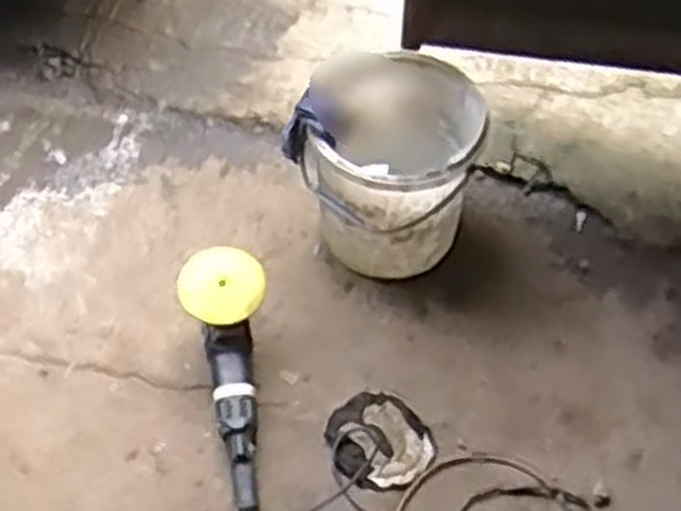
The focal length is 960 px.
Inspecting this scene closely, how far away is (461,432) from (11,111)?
1.186 meters

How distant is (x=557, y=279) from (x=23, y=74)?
1.226m

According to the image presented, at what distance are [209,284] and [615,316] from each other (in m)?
0.724

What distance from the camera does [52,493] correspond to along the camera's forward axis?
1.540m

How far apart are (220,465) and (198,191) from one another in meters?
0.597

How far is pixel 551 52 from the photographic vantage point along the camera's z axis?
1.881 meters

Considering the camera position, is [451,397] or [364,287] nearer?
[451,397]

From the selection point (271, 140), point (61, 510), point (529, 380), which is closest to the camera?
point (61, 510)

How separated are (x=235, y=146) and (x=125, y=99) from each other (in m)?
0.282

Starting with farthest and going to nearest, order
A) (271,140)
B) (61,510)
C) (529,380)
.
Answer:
(271,140) → (529,380) → (61,510)

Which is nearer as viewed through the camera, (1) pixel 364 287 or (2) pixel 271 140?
(1) pixel 364 287

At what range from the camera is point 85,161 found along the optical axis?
1.985 m

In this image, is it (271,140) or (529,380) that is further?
(271,140)

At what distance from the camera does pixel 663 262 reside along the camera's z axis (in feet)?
5.965

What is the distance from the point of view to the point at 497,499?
1.548 metres

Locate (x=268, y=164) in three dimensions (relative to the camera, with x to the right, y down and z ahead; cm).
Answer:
(-14.9, -18.6, 196.7)

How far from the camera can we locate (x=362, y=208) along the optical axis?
1.646m

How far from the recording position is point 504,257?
6.027ft

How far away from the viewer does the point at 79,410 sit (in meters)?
1.632

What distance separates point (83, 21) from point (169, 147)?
417mm

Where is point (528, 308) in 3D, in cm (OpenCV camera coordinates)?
(33.7, 9.5, 178.7)

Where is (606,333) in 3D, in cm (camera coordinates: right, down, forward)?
(46.5, 13.7, 175.3)

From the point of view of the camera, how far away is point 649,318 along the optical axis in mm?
1758
